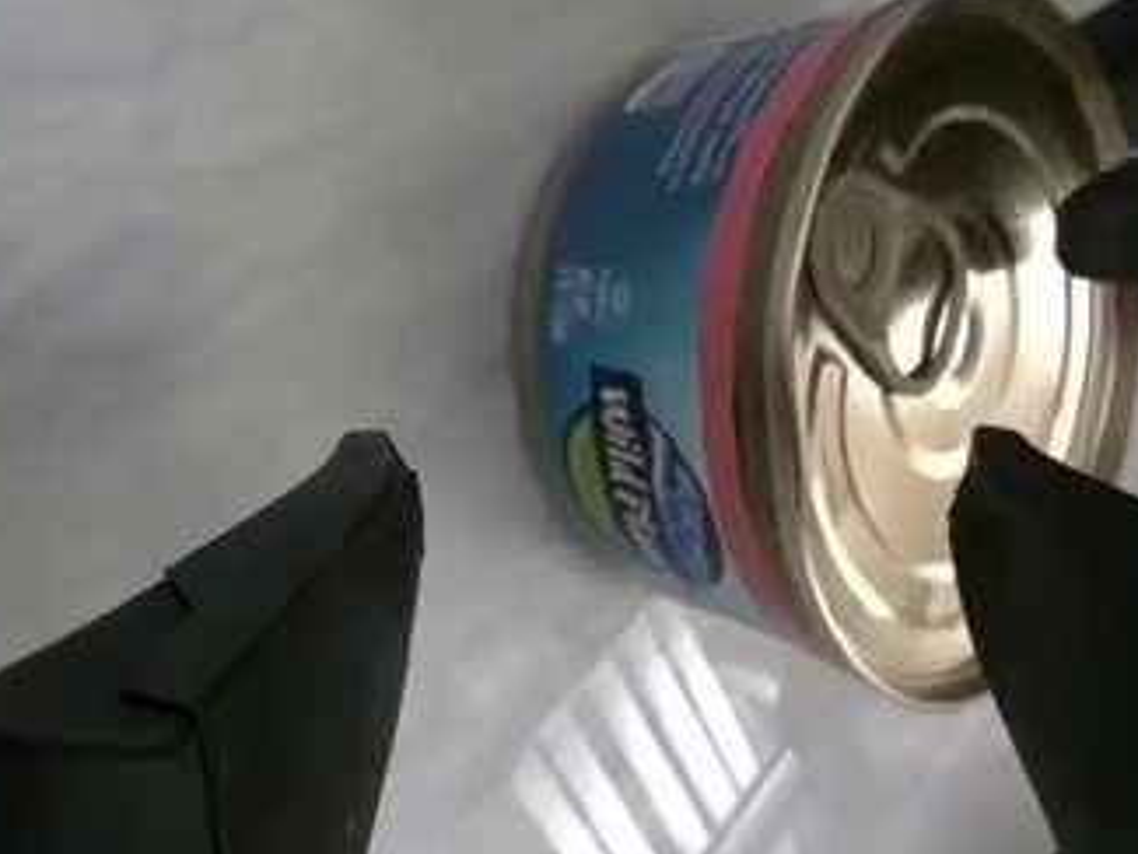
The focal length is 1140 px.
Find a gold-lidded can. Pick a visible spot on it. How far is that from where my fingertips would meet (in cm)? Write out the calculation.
Where the fingertips would meet: at (682, 492), depth ≈ 11.0 cm
Gold-lidded can: at (796, 295), depth ≈ 11.4 cm
Forward = object depth − fingertip depth = 11.4 − 11.0 = 0.4 cm
Right of the fingertips ≈ 1.2 cm
Down from the fingertips ≈ -1.9 cm
Straight-line distance = √(forward² + right² + down²) = √(0.4² + 1.2² + (-1.9)²) = 2.3 cm
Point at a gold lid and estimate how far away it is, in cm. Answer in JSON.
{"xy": [936, 316], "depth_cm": 13.7}
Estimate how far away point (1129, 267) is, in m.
0.146
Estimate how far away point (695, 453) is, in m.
0.121
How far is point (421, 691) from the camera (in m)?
0.139
